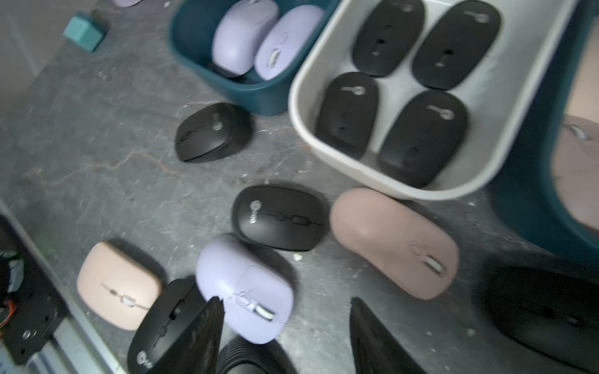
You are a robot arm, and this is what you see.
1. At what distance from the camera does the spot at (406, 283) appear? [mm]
Estimated at 168 mm.
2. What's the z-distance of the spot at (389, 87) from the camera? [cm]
The depth is 23 cm.
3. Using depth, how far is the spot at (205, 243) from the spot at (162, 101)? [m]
Estimated: 0.20 m.
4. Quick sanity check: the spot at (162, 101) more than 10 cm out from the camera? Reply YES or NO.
YES
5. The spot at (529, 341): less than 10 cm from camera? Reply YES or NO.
NO
